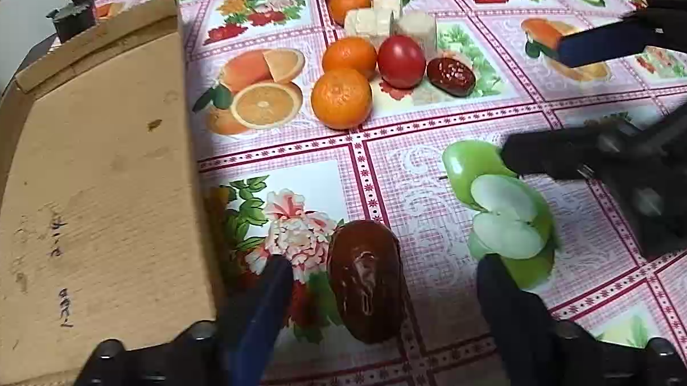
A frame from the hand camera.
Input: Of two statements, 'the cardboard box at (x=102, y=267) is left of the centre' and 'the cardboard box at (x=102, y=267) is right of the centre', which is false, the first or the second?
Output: the second
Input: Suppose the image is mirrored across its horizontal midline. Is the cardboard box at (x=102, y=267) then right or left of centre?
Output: left
